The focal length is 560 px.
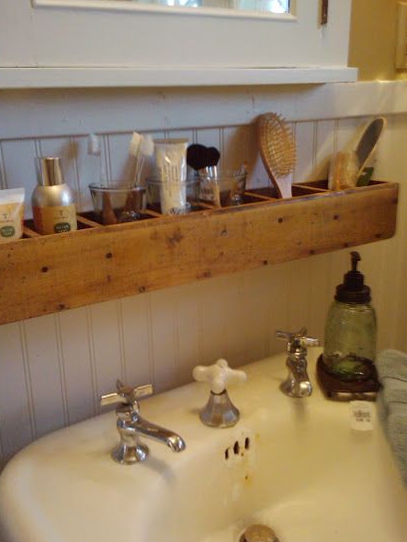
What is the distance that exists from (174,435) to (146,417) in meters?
0.15

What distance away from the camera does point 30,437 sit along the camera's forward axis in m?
0.80

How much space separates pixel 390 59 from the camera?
108 cm

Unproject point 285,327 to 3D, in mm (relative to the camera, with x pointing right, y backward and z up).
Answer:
(150, -1032, -103)

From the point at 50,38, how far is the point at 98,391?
49 cm

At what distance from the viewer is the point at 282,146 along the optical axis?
86 cm

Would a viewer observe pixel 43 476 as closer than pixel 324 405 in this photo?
Yes

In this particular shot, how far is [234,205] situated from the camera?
79 centimetres

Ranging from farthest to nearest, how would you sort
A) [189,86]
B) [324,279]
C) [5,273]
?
[324,279], [189,86], [5,273]

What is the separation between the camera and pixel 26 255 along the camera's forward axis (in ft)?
1.94

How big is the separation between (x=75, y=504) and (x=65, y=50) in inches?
19.9

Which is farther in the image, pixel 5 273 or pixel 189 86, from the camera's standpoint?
pixel 189 86

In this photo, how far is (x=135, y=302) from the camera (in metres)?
0.84

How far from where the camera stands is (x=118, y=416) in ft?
2.29

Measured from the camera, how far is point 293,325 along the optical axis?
104 cm

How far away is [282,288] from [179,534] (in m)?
0.46

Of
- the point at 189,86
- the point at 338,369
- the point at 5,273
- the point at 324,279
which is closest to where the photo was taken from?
the point at 5,273

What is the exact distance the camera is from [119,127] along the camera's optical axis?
0.76 metres

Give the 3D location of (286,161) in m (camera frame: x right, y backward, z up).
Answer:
(0.13, -0.86, 0.16)

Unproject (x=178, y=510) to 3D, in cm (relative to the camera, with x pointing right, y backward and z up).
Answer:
(-3, -70, -30)

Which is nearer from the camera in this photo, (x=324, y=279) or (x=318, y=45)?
(x=318, y=45)

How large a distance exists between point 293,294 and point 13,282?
1.86ft

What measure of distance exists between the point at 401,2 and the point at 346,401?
0.74 m
